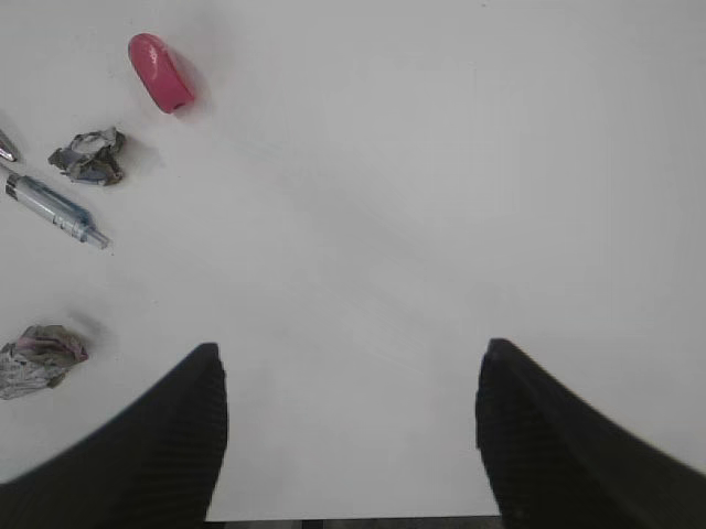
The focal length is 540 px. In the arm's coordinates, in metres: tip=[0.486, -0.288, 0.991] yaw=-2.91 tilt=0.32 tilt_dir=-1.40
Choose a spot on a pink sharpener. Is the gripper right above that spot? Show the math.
Pink sharpener: at (161, 72)
Spot straight below the gripper: (336, 249)
Gap right in the picture ≈ -0.091 m
Gap up in the picture ≈ 0.097 m
Picture right, in the arm's axes = (cos(yaw), sin(yaw)) = (cos(-2.91), sin(-2.91)) = (-0.973, -0.230)
Picture up, in the arm's axes = (-sin(yaw), cos(yaw)) = (0.230, -0.973)
Move = gap right × picture right + gap up × picture up = -0.091 × (-0.973, -0.230) + 0.097 × (0.230, -0.973) = (0.111, -0.073) m
New position = tip + move = (0.486, -0.288) + (0.111, -0.073) = (0.597, -0.361) m
Length of the move = √(0.111² + (-0.073)²) = 0.133 m
Lined up (within 0.02 m)? 0.133 ≥ 0.02, so no
